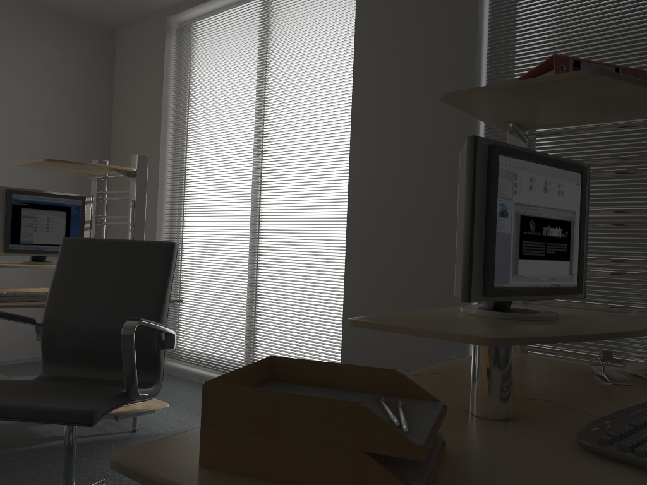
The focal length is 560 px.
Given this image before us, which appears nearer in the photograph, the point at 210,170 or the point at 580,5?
the point at 580,5

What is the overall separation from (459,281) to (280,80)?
2.94 metres

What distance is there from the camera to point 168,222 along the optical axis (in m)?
4.76

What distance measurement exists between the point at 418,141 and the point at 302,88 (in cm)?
109

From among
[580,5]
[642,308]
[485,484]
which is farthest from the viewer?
[580,5]

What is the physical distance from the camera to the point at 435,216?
300cm

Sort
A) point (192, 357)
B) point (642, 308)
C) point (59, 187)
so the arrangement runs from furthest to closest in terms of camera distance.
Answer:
point (59, 187) → point (192, 357) → point (642, 308)

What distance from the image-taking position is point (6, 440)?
9.36 ft

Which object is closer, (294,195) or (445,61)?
(445,61)

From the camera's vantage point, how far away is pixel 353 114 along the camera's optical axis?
339 cm

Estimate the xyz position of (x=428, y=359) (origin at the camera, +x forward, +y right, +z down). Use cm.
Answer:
(300, 56, 63)

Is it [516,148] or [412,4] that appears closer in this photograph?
[516,148]

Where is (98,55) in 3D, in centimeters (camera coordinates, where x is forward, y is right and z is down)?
(508, -204, -169)

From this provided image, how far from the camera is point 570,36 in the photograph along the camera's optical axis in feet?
8.71

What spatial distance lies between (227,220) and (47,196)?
146 centimetres

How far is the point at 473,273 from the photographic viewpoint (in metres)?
1.25

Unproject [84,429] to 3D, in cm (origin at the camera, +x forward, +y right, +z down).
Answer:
(306, -131, 102)

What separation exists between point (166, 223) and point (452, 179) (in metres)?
2.65

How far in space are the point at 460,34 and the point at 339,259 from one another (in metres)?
1.46

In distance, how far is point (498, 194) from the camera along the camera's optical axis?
1288 mm

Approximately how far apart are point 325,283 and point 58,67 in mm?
3157

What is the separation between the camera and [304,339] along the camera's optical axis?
3670 millimetres

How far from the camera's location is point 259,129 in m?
4.04
